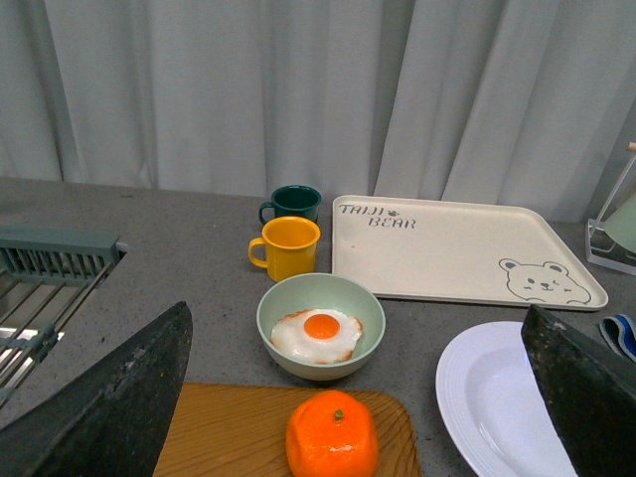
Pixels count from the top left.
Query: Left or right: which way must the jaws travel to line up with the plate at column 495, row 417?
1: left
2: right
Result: 2
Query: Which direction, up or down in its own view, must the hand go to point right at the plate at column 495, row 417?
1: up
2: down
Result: 2
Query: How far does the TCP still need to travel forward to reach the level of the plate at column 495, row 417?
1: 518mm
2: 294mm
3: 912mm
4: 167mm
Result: 4
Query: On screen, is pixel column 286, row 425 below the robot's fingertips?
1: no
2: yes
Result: 2
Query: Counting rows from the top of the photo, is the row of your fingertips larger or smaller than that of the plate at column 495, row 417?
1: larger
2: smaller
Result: 2
